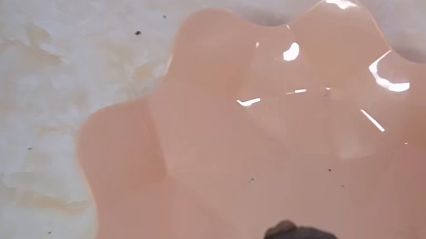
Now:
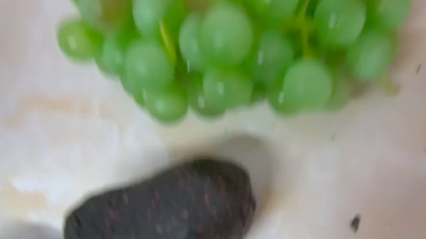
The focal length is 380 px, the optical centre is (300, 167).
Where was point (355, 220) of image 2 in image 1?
out of view
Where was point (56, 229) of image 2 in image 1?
out of view
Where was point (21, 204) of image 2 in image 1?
out of view
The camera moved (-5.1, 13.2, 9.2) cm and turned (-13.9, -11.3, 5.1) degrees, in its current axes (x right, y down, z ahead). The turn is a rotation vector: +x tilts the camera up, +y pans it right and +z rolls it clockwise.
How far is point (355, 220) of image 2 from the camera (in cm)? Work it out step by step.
Same point in image 1: out of view, so can't triangulate
Estimated depth ≈ 17.3 cm
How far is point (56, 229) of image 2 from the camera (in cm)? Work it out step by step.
Same point in image 1: out of view, so can't triangulate
Estimated depth ≈ 20.4 cm
